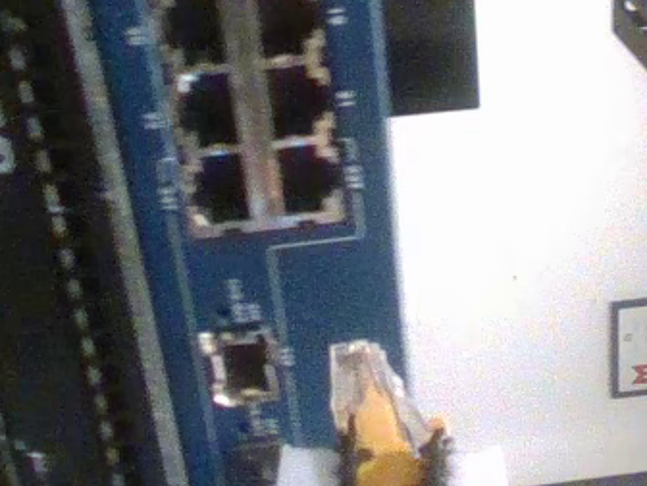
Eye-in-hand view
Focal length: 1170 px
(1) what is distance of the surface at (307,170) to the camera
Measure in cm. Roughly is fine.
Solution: Approximately 19 centimetres.
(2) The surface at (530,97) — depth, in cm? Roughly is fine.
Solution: Approximately 325 centimetres.
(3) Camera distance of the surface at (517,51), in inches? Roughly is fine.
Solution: Approximately 125 inches.
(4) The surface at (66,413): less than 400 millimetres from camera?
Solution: Yes.
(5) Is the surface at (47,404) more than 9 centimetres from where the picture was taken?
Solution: Yes.
